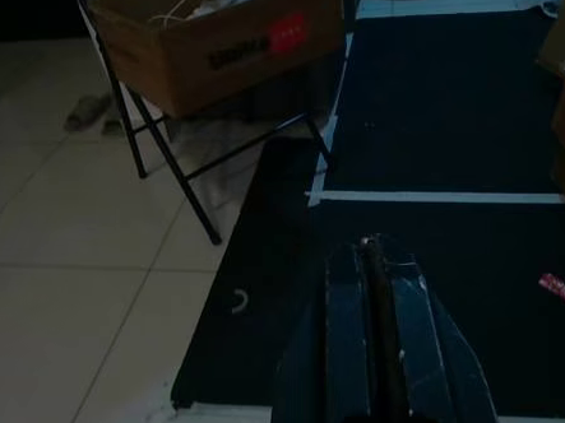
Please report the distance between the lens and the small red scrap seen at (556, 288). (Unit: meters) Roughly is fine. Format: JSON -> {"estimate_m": 1.03}
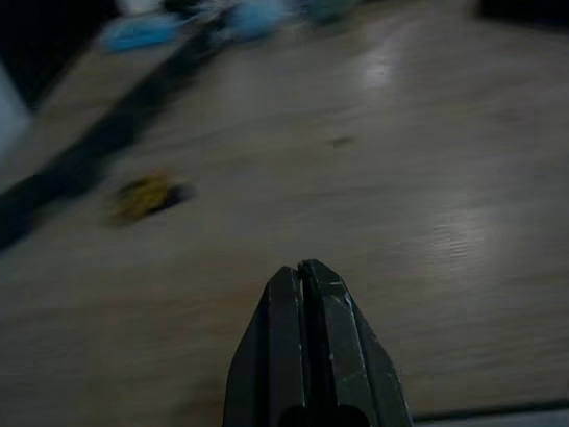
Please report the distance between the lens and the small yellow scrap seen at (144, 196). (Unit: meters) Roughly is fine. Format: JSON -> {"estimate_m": 0.26}
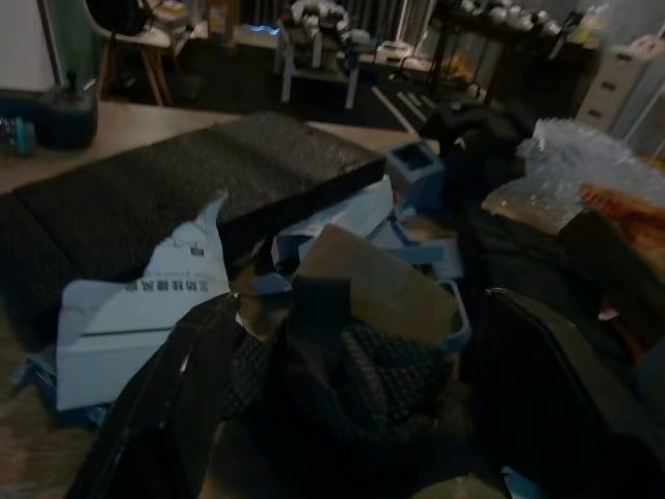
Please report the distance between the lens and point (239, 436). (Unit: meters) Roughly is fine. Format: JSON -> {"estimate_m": 0.17}
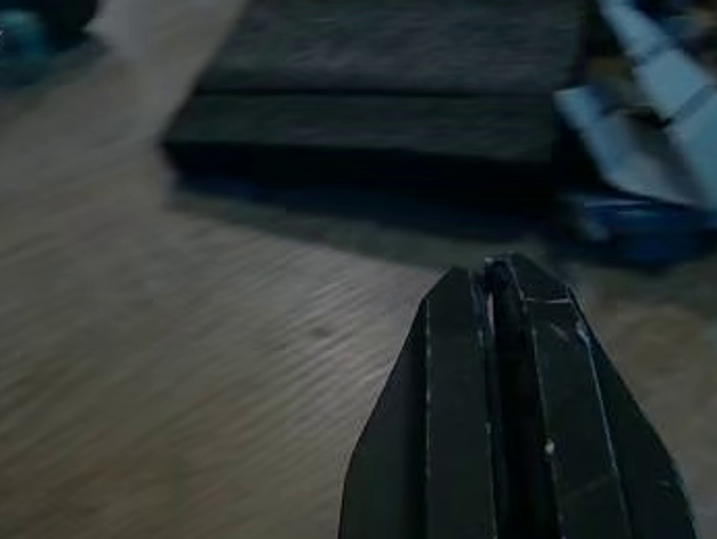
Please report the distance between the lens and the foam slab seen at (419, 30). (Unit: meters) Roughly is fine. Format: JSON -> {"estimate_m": 0.28}
